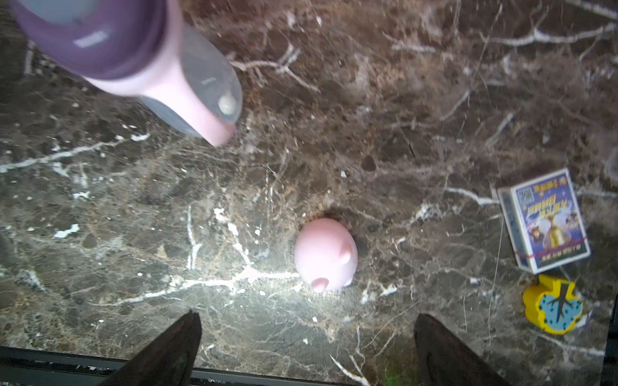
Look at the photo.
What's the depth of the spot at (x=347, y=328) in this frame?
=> 25.1 centimetres
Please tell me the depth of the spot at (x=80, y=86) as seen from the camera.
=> 24.4 centimetres
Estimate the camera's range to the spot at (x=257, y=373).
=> 25.5 centimetres
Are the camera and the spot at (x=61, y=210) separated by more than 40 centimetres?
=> nope
